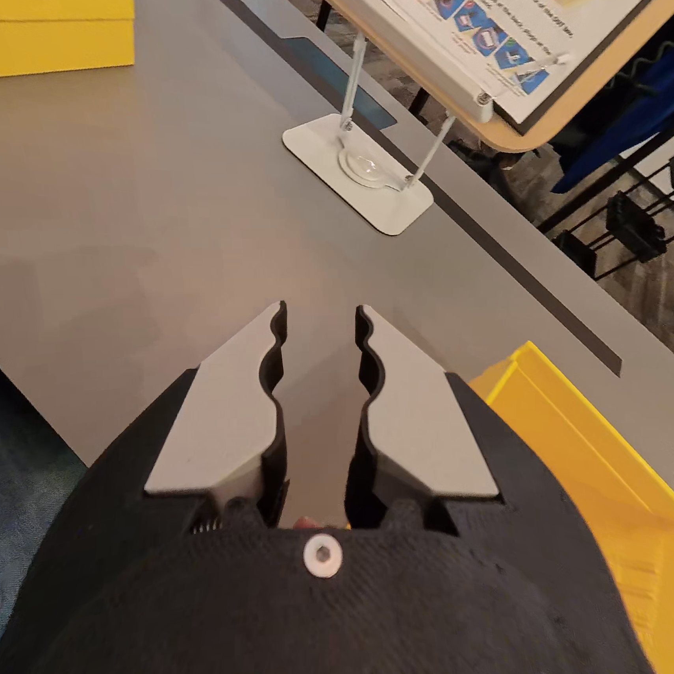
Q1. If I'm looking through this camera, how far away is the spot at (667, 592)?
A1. 26.1 centimeters.

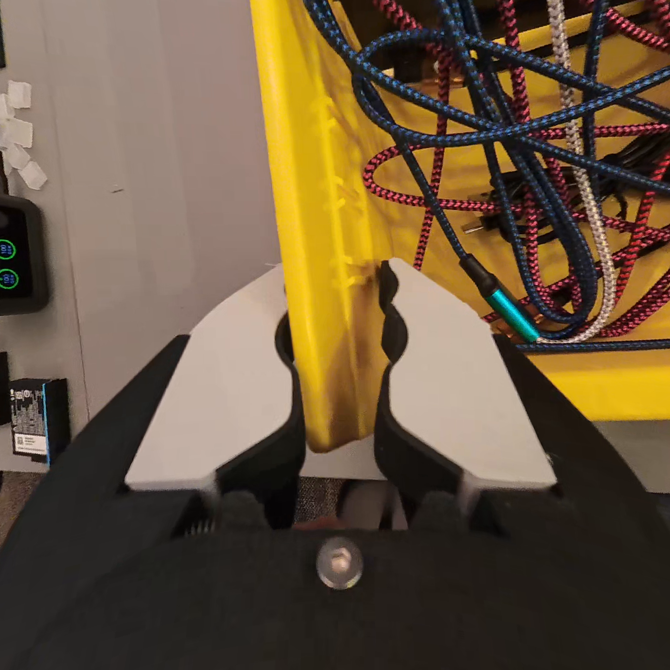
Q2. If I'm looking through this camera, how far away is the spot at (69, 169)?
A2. 22.8 centimeters.

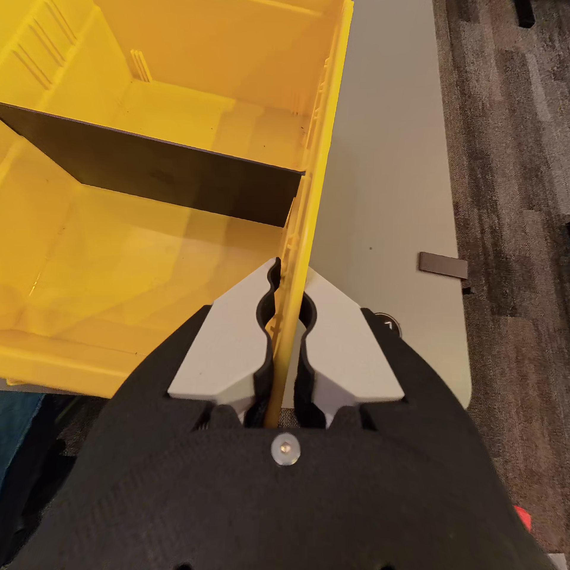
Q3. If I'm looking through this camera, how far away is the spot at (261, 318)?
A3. 9.3 centimeters.

